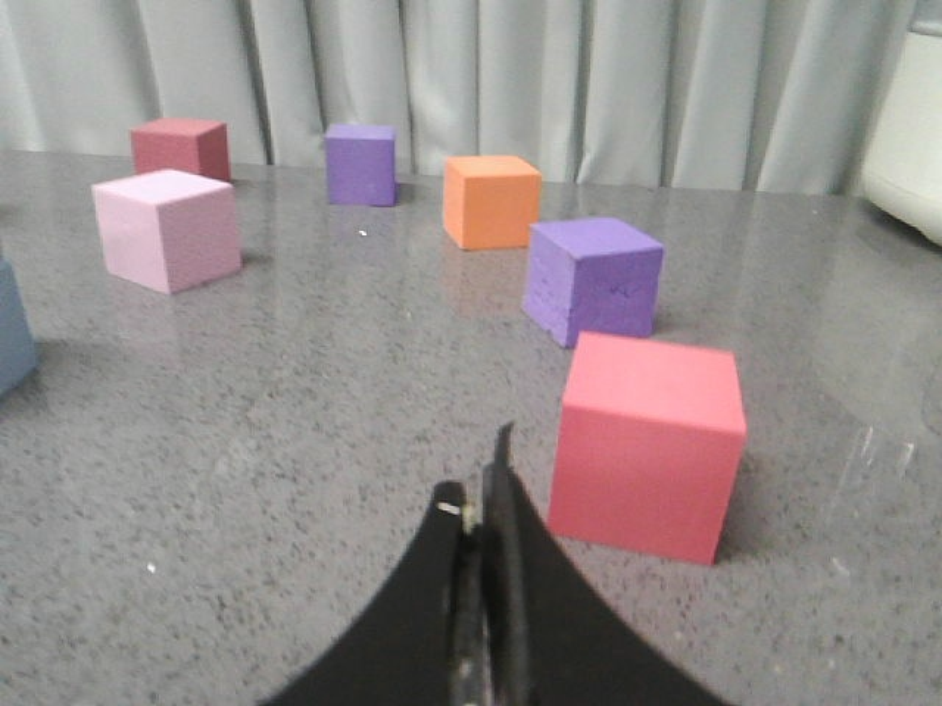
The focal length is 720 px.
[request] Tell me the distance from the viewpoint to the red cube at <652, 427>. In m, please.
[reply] 0.246 meters
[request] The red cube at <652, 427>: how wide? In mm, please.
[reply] 59 millimeters
